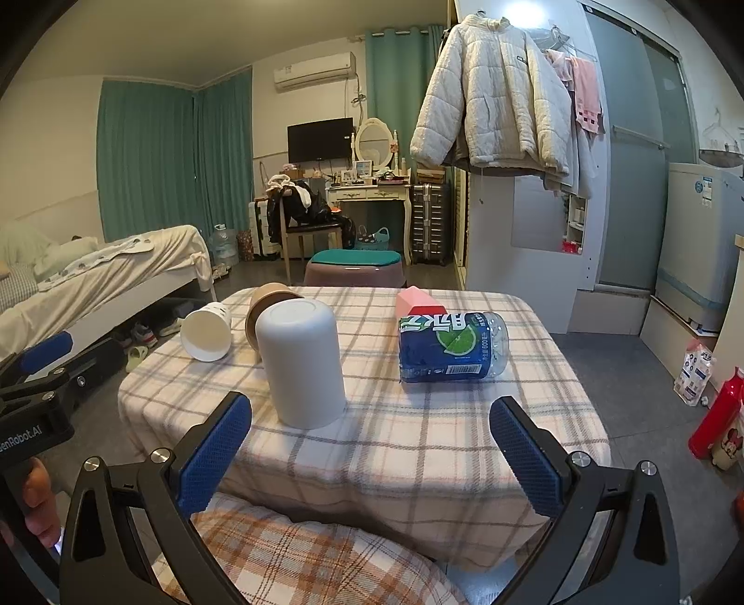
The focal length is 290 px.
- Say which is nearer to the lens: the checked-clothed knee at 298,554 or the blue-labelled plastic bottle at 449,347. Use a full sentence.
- Of the blue-labelled plastic bottle at 449,347 and the checked-clothed knee at 298,554, the one nearer the lens is the checked-clothed knee.
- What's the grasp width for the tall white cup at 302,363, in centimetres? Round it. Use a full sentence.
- The width of the tall white cup at 302,363 is 6 centimetres.
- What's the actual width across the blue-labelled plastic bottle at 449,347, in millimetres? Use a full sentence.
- For the blue-labelled plastic bottle at 449,347, the width is 68 millimetres.
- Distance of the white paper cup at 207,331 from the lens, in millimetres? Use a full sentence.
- The white paper cup at 207,331 has a depth from the camera of 327 millimetres.
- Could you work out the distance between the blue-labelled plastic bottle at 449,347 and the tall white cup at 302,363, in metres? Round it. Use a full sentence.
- The tall white cup at 302,363 lies at a distance from the blue-labelled plastic bottle at 449,347 of about 0.13 metres.
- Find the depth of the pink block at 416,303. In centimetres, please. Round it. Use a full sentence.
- Seen from the camera, the pink block at 416,303 lies at a depth of 33 centimetres.
